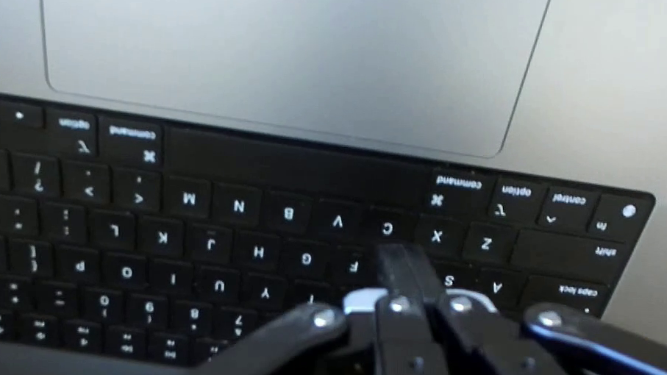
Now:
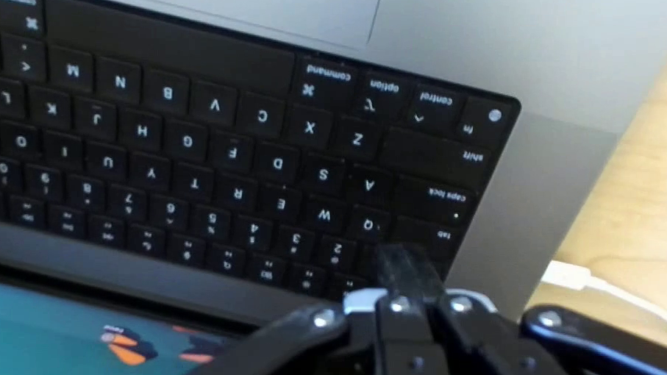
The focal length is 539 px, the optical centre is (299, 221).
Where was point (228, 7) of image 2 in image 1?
[357, 128]
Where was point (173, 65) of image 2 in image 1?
[297, 186]
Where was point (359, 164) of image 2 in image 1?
[487, 267]
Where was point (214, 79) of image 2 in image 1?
[339, 197]
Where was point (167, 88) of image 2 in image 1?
[288, 209]
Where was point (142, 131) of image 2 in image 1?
[258, 252]
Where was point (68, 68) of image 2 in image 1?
[184, 196]
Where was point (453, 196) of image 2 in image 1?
[584, 292]
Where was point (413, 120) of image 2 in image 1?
[545, 221]
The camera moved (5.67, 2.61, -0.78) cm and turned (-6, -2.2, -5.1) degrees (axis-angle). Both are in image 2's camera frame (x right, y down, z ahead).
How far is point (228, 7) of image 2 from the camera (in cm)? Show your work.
Match in image 1: (357, 128)
Lens distortion: small
Corrected for the turn = (357, 128) rotated by (6, 2.2, 5.1) degrees = (390, 75)
Shift in x = 390 - 228 = 162 px
Pixels from centre = 390 - 299 = 91 px
Depth = (focal length * move right - pixels from centre * move ahead) / shift = (539 * 5.67 - 91 * (-0.78)) / 162 = (3056.13 - (-70.98)) / 162 = 3127.11 / 162 = 19.3 cm
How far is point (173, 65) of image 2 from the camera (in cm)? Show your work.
Match in image 1: (297, 186)
Lens distortion: small
Corrected for the turn = (297, 186) rotated by (6, 2.2, 5.1) degrees = (323, 130)
Shift in x = 323 - 173 = 150 px
Pixels from centre = 323 - 299 = 24 px
Depth = (focal length * move right - pixels from centre * move ahead) / shift = (539 * 5.67 - 24 * (-0.78)) / 150 = (3056.13 - (-18.72)) / 150 = 3074.85 / 150 = 20.5 cm
